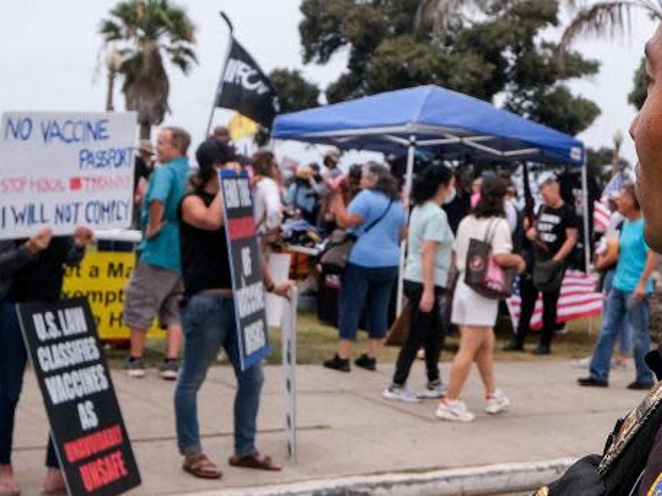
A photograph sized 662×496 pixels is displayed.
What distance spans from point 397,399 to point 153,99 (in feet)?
112

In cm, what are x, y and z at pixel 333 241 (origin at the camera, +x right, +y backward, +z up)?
(3, -1352, 7)

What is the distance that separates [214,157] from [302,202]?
10.0 metres

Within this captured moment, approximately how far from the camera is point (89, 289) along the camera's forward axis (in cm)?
1168

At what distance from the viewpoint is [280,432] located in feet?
28.2

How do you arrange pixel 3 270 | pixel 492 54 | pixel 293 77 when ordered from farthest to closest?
pixel 293 77 > pixel 492 54 > pixel 3 270

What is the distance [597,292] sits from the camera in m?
15.6

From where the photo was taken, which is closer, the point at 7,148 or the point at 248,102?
the point at 7,148

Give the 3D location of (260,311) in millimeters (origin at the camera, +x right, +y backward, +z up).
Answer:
(-423, -7476, -387)

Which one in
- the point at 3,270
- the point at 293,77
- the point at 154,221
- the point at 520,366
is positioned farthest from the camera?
the point at 293,77

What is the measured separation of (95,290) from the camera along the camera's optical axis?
11717 mm

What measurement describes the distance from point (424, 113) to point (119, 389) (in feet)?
22.1

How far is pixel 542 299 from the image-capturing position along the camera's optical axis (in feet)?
47.9

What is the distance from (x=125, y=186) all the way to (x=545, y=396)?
17.3 feet

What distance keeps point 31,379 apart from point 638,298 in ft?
18.0

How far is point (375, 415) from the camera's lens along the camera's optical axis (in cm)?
943

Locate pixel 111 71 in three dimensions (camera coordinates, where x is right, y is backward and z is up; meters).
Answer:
(-7.28, -42.23, 5.87)

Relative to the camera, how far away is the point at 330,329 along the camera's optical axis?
14781 millimetres

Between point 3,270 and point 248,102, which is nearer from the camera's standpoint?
point 3,270

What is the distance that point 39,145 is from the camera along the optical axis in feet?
22.3

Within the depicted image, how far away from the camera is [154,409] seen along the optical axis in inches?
358

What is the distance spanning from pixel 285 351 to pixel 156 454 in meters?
1.04

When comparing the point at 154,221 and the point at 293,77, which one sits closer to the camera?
the point at 154,221
